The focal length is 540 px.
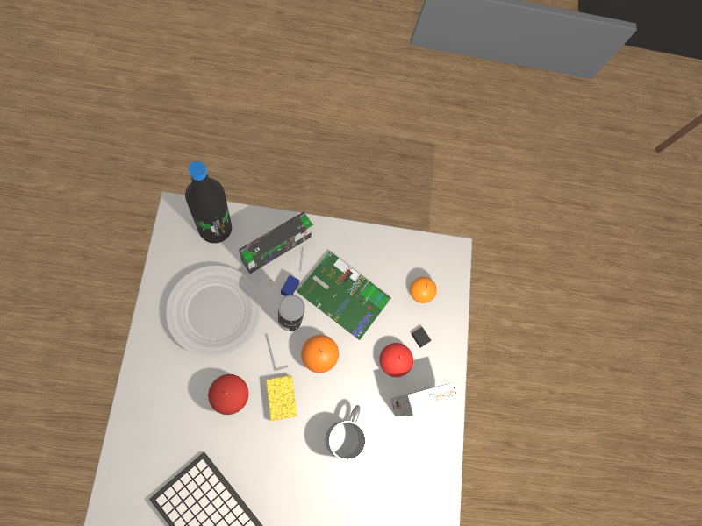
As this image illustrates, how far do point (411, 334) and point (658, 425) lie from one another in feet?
4.467

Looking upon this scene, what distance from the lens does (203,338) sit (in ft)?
3.794

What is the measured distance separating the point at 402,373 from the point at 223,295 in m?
0.425

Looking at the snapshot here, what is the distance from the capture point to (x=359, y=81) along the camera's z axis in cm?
227.0

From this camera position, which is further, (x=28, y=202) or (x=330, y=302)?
(x=28, y=202)

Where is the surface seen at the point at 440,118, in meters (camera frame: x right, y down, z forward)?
(0.379, -0.608, 2.272)

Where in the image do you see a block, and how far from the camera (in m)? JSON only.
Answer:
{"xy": [420, 337], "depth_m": 1.213}

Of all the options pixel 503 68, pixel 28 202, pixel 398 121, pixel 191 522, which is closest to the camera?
pixel 191 522

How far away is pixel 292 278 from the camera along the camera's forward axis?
3.928ft

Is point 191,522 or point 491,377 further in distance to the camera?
point 491,377

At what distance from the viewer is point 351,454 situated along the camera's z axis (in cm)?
112.1

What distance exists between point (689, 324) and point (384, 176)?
1.351 metres

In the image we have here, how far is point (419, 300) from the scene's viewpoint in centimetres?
121.4

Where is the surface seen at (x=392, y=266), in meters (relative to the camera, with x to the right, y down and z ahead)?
(0.098, 0.009, 1.268)

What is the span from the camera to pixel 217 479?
1073 mm

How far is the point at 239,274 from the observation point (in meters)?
1.196

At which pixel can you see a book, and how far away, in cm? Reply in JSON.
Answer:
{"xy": [344, 294], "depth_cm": 122.2}

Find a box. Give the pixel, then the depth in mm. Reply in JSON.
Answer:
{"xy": [275, 242], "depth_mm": 1158}

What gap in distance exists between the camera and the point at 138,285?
1.907 meters

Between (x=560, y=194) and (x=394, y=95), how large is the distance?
80.7 centimetres
